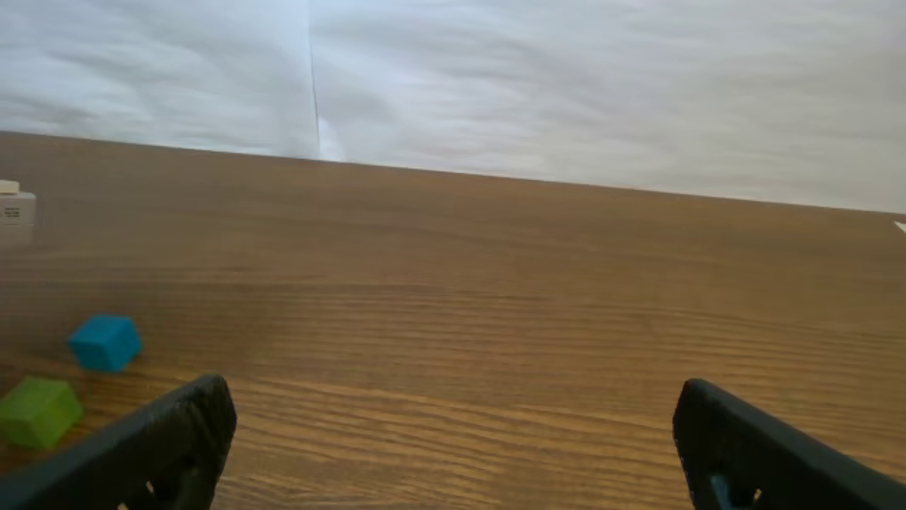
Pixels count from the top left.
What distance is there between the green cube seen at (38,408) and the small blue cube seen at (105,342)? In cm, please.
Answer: 5.3 centimeters.
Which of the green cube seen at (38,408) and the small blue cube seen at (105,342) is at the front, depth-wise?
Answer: The green cube.
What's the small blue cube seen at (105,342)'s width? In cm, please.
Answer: 4.3 centimeters.
